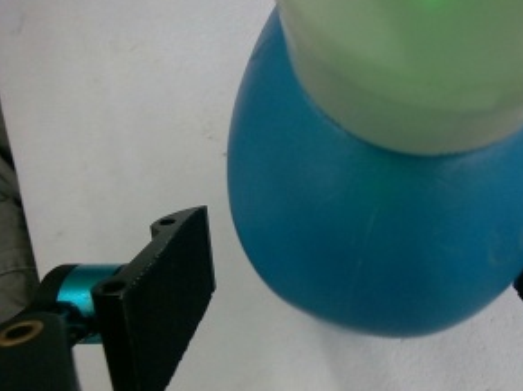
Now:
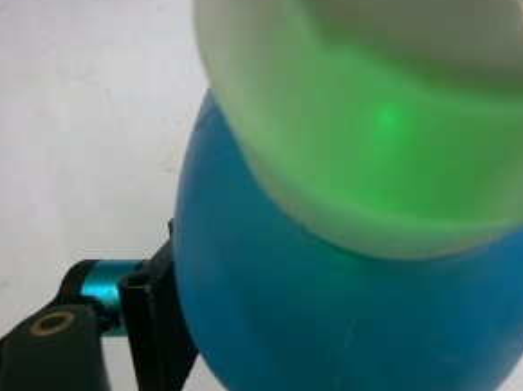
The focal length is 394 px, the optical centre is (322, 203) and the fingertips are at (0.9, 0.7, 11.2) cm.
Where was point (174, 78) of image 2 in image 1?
[218, 51]
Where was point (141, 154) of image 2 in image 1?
[185, 121]
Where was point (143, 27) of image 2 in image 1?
[191, 2]
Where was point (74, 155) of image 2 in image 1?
[124, 121]
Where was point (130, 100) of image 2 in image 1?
[177, 70]
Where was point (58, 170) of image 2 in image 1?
[109, 133]
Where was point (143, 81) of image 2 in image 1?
[189, 54]
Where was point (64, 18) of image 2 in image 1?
out of view
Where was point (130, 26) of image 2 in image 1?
[180, 0]
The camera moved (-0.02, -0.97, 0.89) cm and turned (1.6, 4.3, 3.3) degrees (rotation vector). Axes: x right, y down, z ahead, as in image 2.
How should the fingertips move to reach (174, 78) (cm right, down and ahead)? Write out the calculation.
Match in image 1: (218, 51)
Lens distortion: small
Corrected for the turn = (218, 51) rotated by (-1.6, -4.3, -3.3) degrees = (178, 67)
Parallax in y = 67 - 78 = -11 px
Pixels from centre = 67 - 203 = -136 px
Depth = (focal length * move down - pixels from centre * move ahead) / parallax = (394 * (-0.97) - (-136) * 0.89) / (-11) = (-382.18 - (-121.04)) / (-11) = -261.14 / (-11) = 23.7 cm
Right of the camera = (x - centre x) * depth / focal length = (174 - 322) * 23.7 / 394 = -8.9 cm
Down from the camera = (y - centre y) * depth / focal length = (78 - 203) * 23.7 / 394 = -7.5 cm
From the fingertips = (right, down, depth) - fingertips = (-8.9, -7.5, 23.7) - (0.9, 0.7, 11.2) = (-9.8, -8.2, 12.5) cm
Between the fingers? no
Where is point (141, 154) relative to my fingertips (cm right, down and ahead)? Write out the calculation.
Match in image 1: (185, 121)
Lens distortion: small
Corrected for the turn = (185, 121) rotated by (-1.6, -4.3, -3.3) degrees = (147, 139)
Parallax in y = 139 - 154 = -15 px
Pixels from centre = 139 - 203 = -64 px
Depth = (focal length * move down - pixels from centre * move ahead) / parallax = (394 * (-0.97) - (-64) * 0.89) / (-15) = (-382.18 - (-56.96)) / (-15) = -325.22 / (-15) = 21.7 cm
Right of the camera = (x - centre x) * depth / focal length = (141 - 322) * 21.7 / 394 = -10.0 cm
Down from the camera = (y - centre y) * depth / focal length = (154 - 203) * 21.7 / 394 = -2.7 cm
From the fingertips = (right, down, depth) - fingertips = (-10.0, -2.7, 21.7) - (0.9, 0.7, 11.2) = (-10.9, -3.4, 10.5) cm
Between the fingers? no
